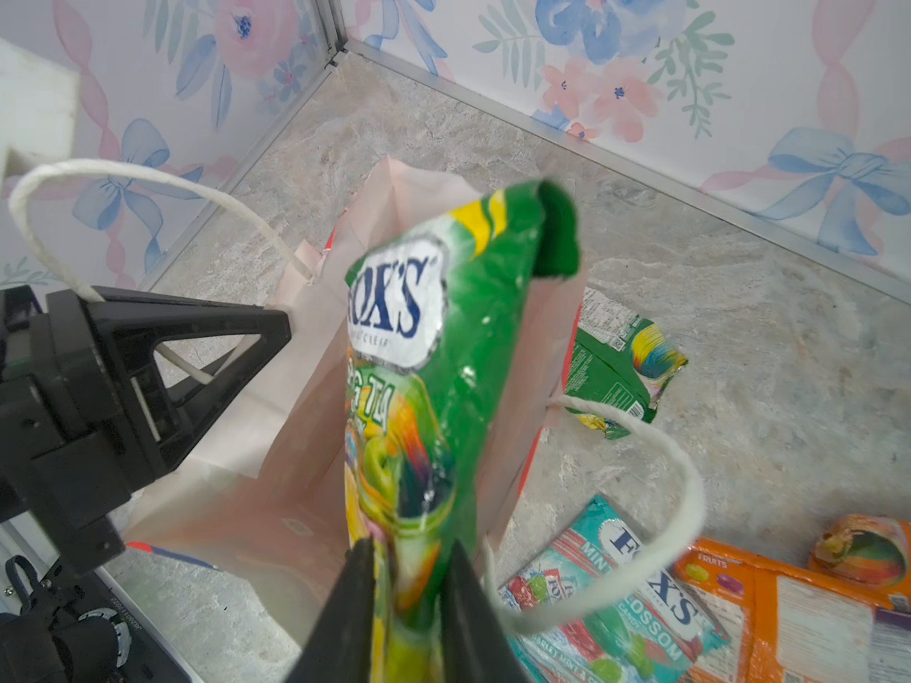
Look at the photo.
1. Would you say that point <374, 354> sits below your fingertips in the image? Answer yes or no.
no
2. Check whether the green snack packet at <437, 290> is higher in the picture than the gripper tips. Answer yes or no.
yes
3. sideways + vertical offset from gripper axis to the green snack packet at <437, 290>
right 0.7 cm and up 6.2 cm
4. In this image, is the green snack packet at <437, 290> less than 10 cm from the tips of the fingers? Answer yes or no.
yes
